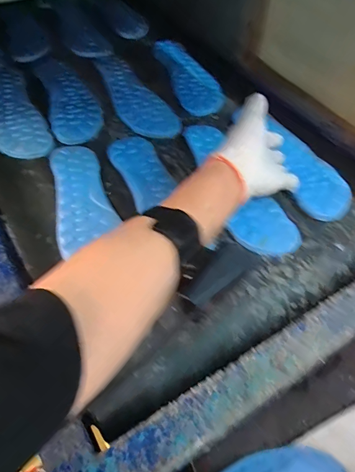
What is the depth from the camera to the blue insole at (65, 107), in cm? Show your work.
Edge pixels: (52, 58), (79, 145)
True size parallel to the image plane ≈ 16.5 cm
Size in the image = √((79 - 52)² + (145 - 58)²) = 91 px
Focal length ≈ 370 px
Depth = focal length × true size / size in the image = 370 × 16.5 / 91 = 67.1 cm
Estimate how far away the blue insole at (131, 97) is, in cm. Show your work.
Edge pixels: (93, 59), (171, 138)
True size parallel to the image plane ≈ 20.0 cm
Size in the image = √((171 - 93)² + (138 - 59)²) = 111 px
Depth = focal length × true size / size in the image = 370 × 20.0 / 111 = 66.7 cm
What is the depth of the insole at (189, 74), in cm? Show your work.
Edge pixels: (153, 47), (218, 111)
True size parallel to the image plane ≈ 18.1 cm
Size in the image = √((218 - 153)² + (111 - 47)²) = 91 px
Depth = focal length × true size / size in the image = 370 × 18.1 / 91 = 73.6 cm
